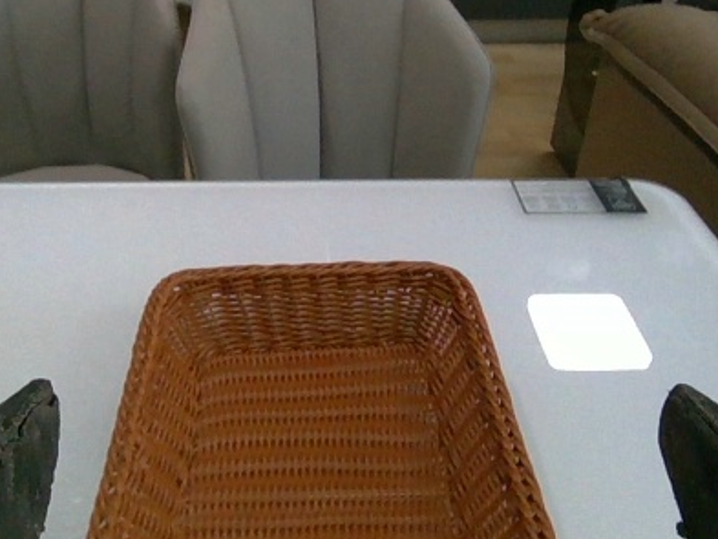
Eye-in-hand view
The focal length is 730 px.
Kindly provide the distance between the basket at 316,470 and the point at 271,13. The Euclidean distance from the basket at 316,470 to the point at 271,13 measures 79.4 cm.
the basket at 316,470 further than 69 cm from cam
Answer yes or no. No.
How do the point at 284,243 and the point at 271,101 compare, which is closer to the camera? Between the point at 284,243 and the point at 271,101, the lens is nearest to the point at 284,243.
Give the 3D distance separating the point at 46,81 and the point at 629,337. The real-world distance between the point at 46,81 and the point at 629,337 is approximately 116.0 cm.
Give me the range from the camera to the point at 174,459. The point at 174,459 lies at roughly 46.3 cm from the camera.
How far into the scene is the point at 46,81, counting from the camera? In this image, the depth of the point at 46,81 is roughly 133.8 cm.
